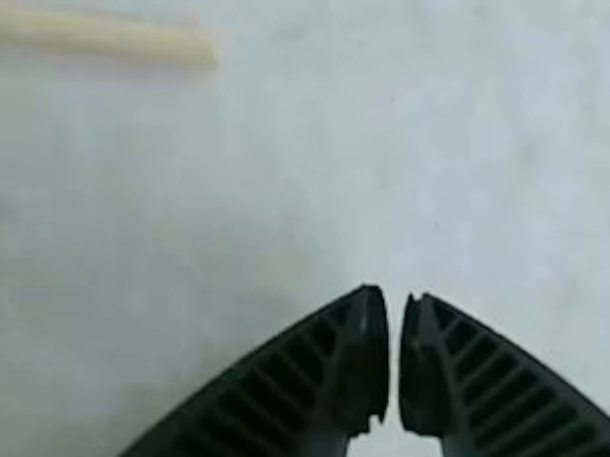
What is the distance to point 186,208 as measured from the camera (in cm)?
15.8

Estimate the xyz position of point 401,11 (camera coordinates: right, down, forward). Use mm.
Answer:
(17, -39, 164)

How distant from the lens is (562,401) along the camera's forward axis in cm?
10.3

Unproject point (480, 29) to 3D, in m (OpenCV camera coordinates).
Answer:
(0.032, -0.037, 0.166)

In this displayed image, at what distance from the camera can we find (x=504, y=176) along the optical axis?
6.62 inches

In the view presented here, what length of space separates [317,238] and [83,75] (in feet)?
0.154

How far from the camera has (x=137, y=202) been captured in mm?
157

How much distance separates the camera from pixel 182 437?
0.341 ft

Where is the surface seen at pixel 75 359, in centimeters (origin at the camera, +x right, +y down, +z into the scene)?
(-3.7, 2.1, 15.6)

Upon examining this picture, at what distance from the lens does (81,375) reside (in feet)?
0.513

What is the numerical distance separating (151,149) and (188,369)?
0.123 ft

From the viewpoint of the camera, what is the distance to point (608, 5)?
17.1cm

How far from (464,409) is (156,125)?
0.253 ft

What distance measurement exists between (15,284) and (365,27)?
73 mm

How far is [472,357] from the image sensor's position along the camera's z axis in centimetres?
11.5

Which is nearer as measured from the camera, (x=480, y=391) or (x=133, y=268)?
(x=480, y=391)

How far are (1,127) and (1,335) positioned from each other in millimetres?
33

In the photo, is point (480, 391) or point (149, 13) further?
point (149, 13)

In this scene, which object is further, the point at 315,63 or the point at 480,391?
the point at 315,63

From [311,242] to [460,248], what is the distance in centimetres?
2.8

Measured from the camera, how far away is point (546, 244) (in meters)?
0.171
